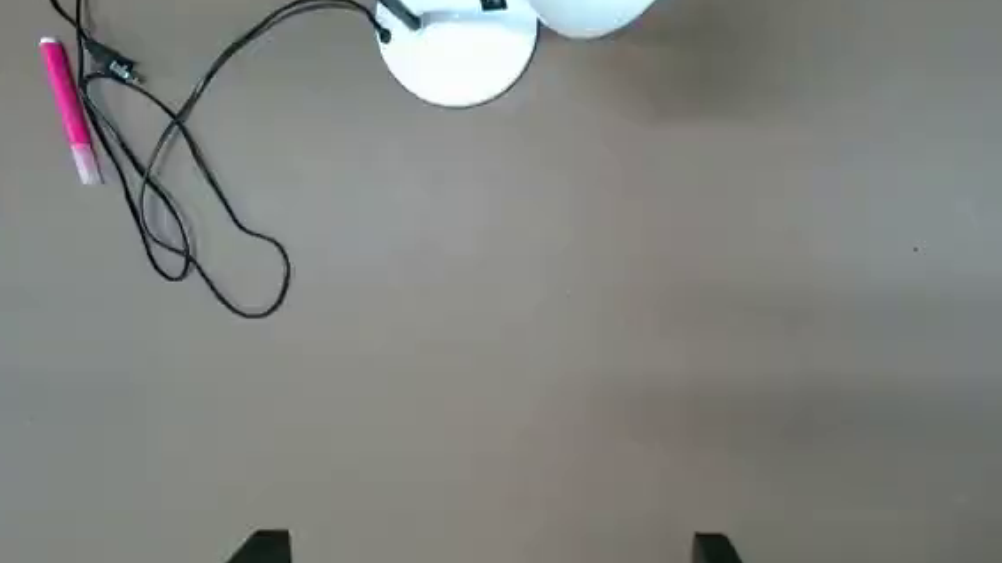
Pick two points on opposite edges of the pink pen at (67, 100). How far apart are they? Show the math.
Real size ≈ 13.5 cm
Edges: (47, 37), (95, 185)
Apparent size = √((95 − 47)² + (185 − 37)²) = 156 px
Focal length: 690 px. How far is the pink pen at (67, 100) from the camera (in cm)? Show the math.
Depth = focal length × real size / apparent size = 690 × 13.5 / 156 = 59.7 cm
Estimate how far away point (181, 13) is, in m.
0.608
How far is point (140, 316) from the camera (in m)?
0.642
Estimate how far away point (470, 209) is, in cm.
60.9
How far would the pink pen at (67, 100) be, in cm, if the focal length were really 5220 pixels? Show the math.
Depth = focal length × real size / apparent size = 5220 × 13.5 / 156 = 451.7 cm
